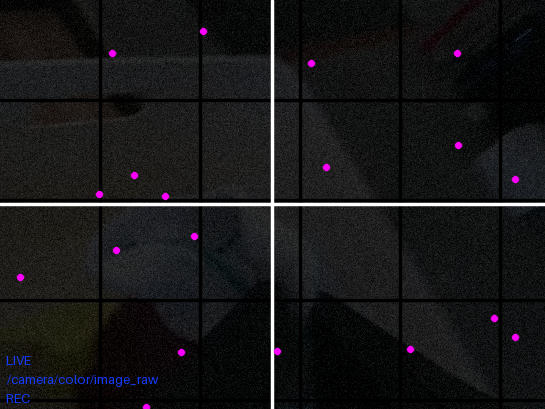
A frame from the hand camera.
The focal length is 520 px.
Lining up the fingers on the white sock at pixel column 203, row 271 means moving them 19 mm to the left and 6 mm up.
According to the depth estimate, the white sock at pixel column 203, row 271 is 119 mm from the camera.
